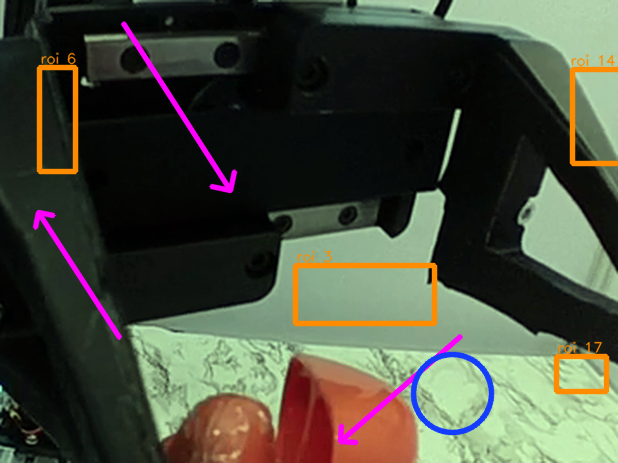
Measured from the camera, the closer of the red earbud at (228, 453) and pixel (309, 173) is the red earbud at (228, 453).
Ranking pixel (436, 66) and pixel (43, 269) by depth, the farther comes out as pixel (436, 66).
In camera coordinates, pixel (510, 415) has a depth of 0.68 m.
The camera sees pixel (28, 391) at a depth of 0.09 m.
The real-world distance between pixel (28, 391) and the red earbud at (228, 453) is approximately 0.04 m.
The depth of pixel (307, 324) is 0.80 m.
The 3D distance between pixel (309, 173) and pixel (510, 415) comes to 0.64 m.
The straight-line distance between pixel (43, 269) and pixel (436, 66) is 0.10 m.
